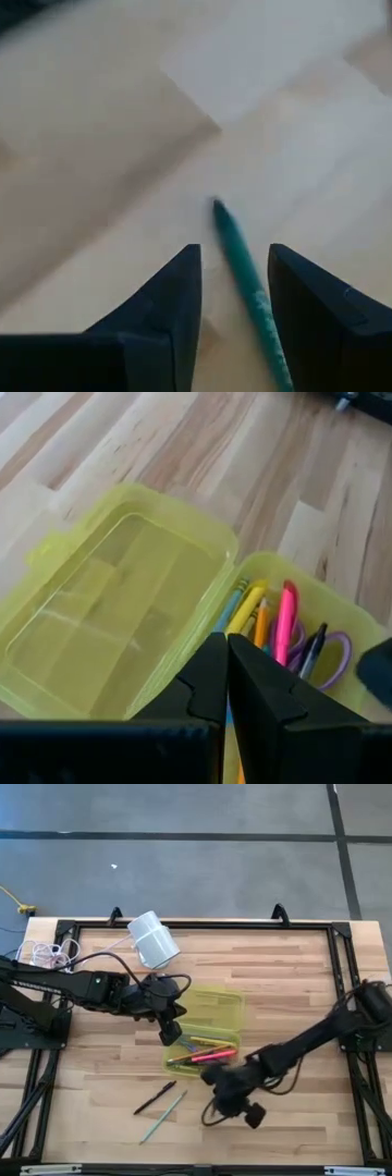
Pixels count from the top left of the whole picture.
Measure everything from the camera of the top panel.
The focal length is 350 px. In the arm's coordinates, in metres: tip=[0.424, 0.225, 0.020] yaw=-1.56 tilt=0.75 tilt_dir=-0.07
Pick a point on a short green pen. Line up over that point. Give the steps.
Short green pen: pixel (245, 285)
Going straight down, the gripper lands at: (226, 269)
Gap right in the picture ≈ 0.006 m
Gap up in the picture ≈ -0.006 m
Picture right, in the arm's axes = (cos(yaw), sin(yaw)) = (cos(-1.56), sin(-1.56)) = (0.011, -1.000)
Picture up, in the arm's axes = (-sin(yaw), cos(yaw)) = (1.000, 0.011)
Move = gap right × picture right + gap up × picture up = 0.006 × (0.011, -1.000) + (-0.006) × (1.000, 0.011) = (-0.006, -0.006) m
Target = tip + move = (0.424, 0.225) + (-0.006, -0.006) = (0.418, 0.219) m
Distance to move = √((-0.006)² + (-0.006)²) = 0.008 m
Lined up before the move (within 0.02 m)? 0.008 < 0.02, so yes
